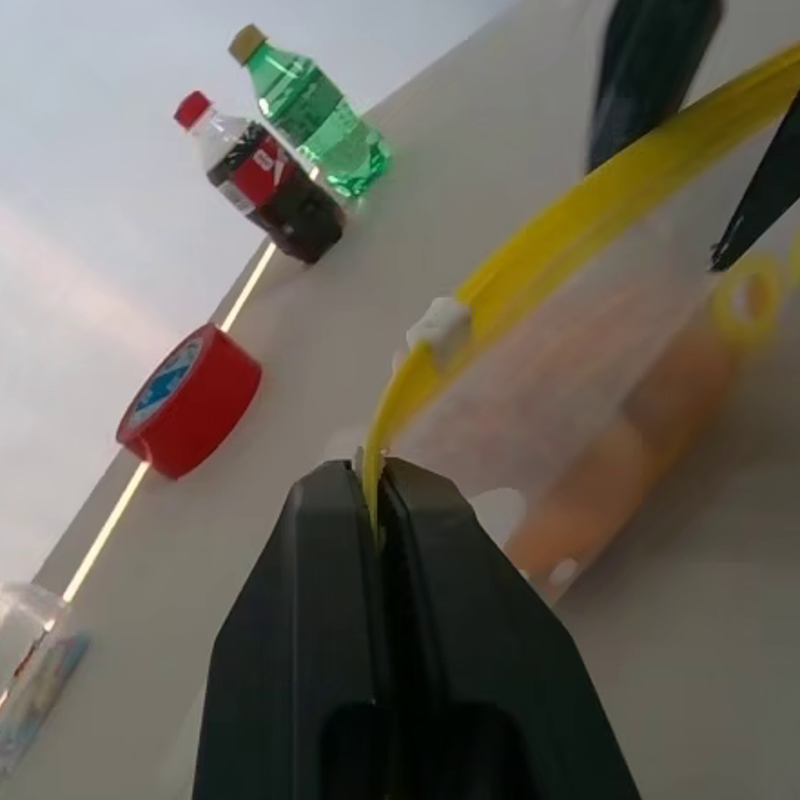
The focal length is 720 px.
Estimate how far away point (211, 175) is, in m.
0.58
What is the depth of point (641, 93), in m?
0.12
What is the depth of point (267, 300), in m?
0.64
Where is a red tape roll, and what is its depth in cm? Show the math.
Location: (191, 403)
Edges: (147, 461), (235, 343)
Size in pixels = sqrt((235 - 147)^2 + (461 - 343)^2) = 147 px
True size ≈ 10.2 cm
Depth = focal length * true size / size in pixels = 720 * 10.2 / 147 = 50.0 cm
